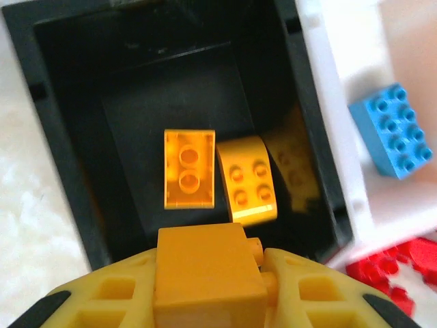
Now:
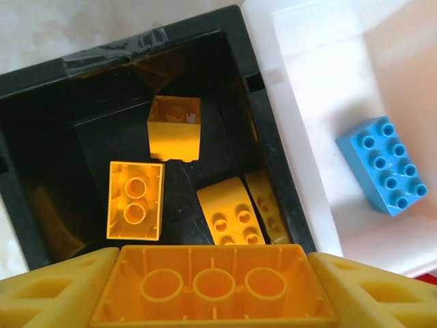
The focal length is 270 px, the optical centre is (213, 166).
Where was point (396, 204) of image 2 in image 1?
[404, 167]
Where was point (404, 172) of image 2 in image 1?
[413, 137]
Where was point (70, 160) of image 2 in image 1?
[93, 108]
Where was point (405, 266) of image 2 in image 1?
[413, 221]
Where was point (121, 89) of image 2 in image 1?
[152, 34]
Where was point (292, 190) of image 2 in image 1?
[323, 133]
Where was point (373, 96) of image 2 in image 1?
[385, 64]
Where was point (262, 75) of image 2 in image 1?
[300, 19]
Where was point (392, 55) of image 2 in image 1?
[408, 22]
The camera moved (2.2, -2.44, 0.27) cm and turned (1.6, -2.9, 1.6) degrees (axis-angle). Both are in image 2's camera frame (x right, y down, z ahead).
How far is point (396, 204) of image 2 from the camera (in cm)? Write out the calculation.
Match in image 1: (404, 167)
Lens distortion: small
Without the rotation = (404, 167) rotated by (-1.6, 2.9, -1.6) degrees = (425, 169)
Parallax in y = 169 - 204 = -35 px
Pixels from centre = 169 - 166 = 3 px
Depth = (focal length * move down - pixels from centre * move ahead) / parallax = (270 * (-2.44) - 3 * 0.27) / (-35) = (-658.8 - 0.81) / (-35) = -659.61 / (-35) = 18.8 cm
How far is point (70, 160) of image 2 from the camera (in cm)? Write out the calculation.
Match in image 1: (93, 108)
Lens distortion: small
Without the rotation = (93, 108) rotated by (-1.6, 2.9, -1.6) degrees = (108, 120)
Parallax in y = 120 - 160 = -40 px
Pixels from centre = 120 - 166 = -46 px
Depth = (focal length * move down - pixels from centre * move ahead) / parallax = (270 * (-2.44) - (-46) * 0.27) / (-40) = (-658.8 - (-12.42)) / (-40) = -646.38 / (-40) = 16.2 cm
